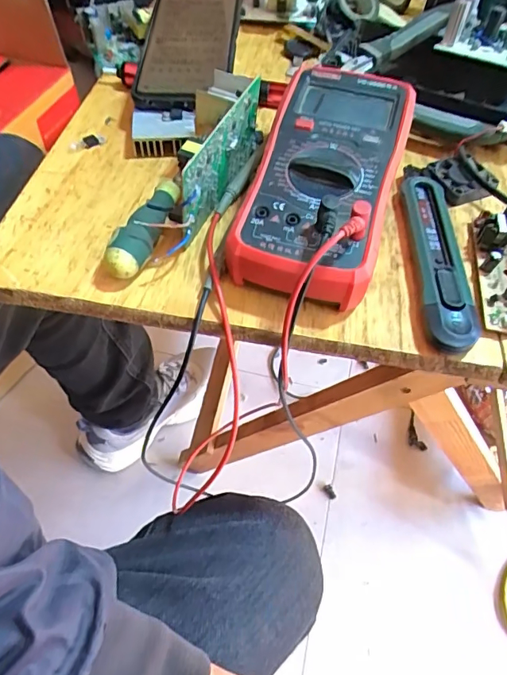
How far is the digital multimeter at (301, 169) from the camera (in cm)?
32.4
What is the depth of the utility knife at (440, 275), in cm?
31.7
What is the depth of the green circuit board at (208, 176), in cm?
33.0
